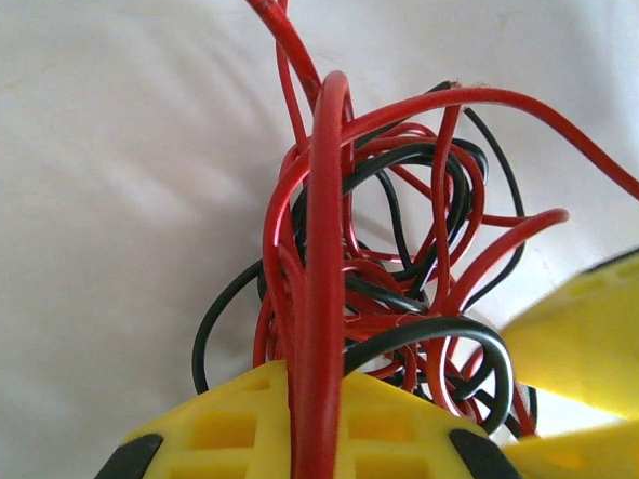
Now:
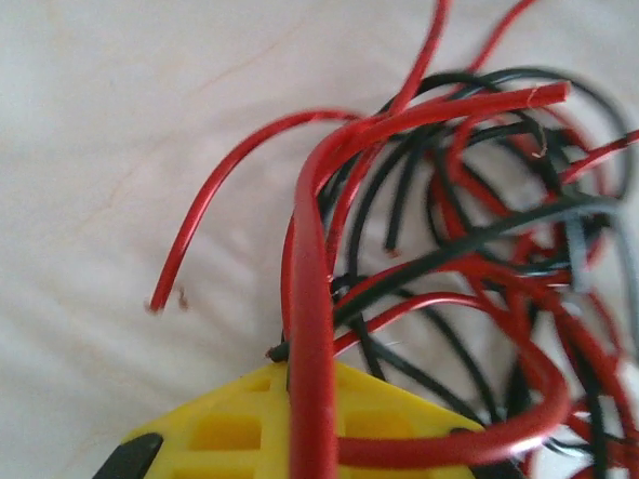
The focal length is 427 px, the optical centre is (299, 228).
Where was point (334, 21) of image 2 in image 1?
[124, 41]
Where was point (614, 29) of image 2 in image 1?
[402, 61]
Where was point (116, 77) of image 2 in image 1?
out of view
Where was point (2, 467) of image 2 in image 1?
out of view
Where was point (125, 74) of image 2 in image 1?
out of view
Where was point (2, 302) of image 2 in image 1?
out of view
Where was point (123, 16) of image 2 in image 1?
out of view
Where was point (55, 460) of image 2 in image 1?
out of view
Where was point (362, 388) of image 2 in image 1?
on the gripper
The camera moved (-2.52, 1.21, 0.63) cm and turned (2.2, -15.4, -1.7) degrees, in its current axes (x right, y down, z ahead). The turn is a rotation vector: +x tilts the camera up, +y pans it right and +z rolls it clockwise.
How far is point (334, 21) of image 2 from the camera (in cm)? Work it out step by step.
Match in image 1: (124, 41)
Lens distortion: small
Without the rotation = (124, 41) rotated by (-2.2, 15.4, 1.7) degrees = (254, 69)
Disparity in x = 254 − 334 = -80 px
Pixels from centre = 254 − 299 = -45 px
Depth = (focal length × move right − pixels from centre × move ahead) / disparity = (427 × (-2.52) − (-45) × 0.63) / (-80) = (-1076.04 − (-28.35)) / (-80) = -1047.69 / (-80) = 13.1 cm
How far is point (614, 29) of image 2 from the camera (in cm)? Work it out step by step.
Match in image 1: (402, 61)
Lens distortion: small
Without the rotation = (402, 61) rotated by (-2.2, 15.4, 1.7) degrees = (538, 68)
Disparity in x = 538 − 614 = -76 px
Pixels from centre = 538 − 299 = 239 px
Depth = (focal length × move right − pixels from centre × move ahead) / disparity = (427 × (-2.52) − 239 × 0.63) / (-76) = (-1076.04 − 150.57) / (-76) = -1226.61 / (-76) = 16.1 cm
